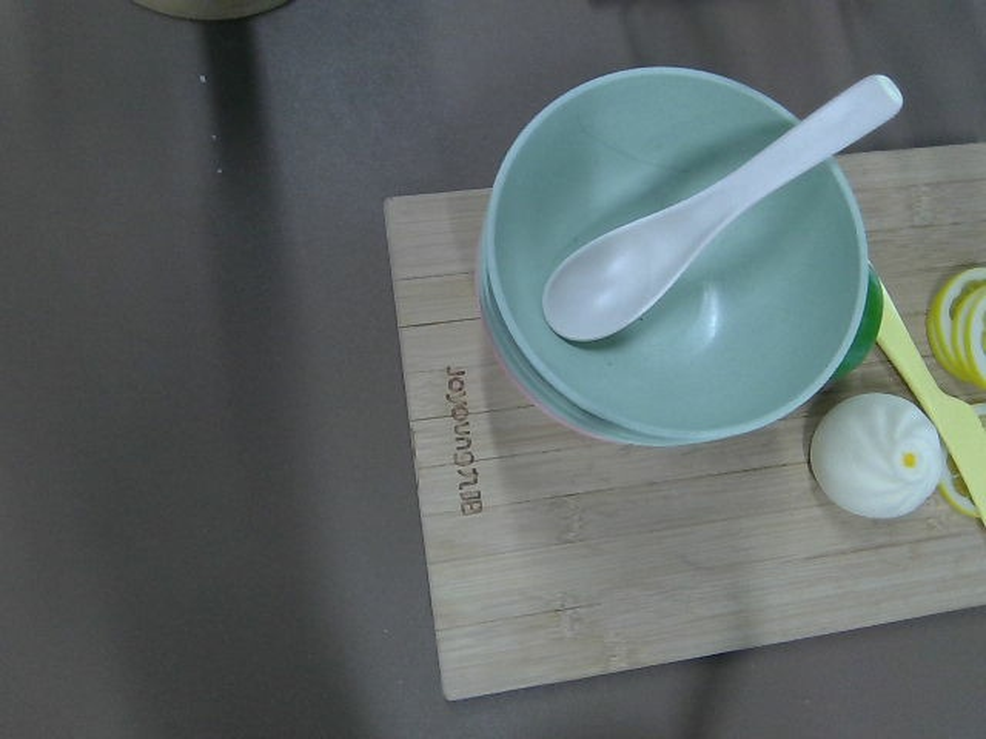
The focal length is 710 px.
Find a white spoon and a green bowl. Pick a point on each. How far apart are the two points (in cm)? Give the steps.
White spoon: pixel (618, 276), depth ≈ 28.3 cm
Green bowl: pixel (755, 327), depth ≈ 28.5 cm
Offset in the image plane ≈ 5.9 cm
Depth offset = 28.5 - 28.3 = 0.2 cm
Distance = sqrt(offset in the image plane^2 + depth offset^2) = sqrt(5.9^2 + 0.2^2) = 5.9 cm
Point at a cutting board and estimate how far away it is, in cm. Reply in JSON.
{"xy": [587, 558], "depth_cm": 34.1}
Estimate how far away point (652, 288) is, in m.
0.282
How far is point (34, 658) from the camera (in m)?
0.320
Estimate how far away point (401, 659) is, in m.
0.335
